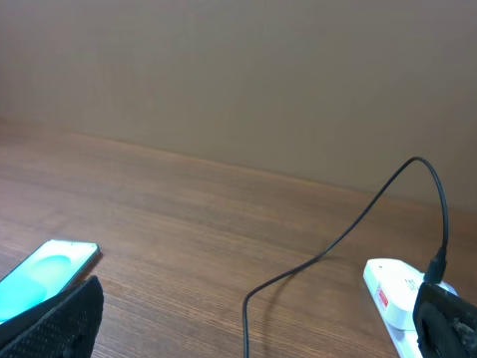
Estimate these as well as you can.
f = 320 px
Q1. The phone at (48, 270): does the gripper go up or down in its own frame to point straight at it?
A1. Down.

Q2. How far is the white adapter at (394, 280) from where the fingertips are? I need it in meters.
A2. 0.256 meters.

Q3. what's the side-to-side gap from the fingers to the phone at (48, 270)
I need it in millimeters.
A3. Left 226 millimeters.

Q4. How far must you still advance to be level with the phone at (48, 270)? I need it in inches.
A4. 7.8 inches.

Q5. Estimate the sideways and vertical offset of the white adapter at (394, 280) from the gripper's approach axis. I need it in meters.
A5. Right 0.128 meters, down 0.145 meters.

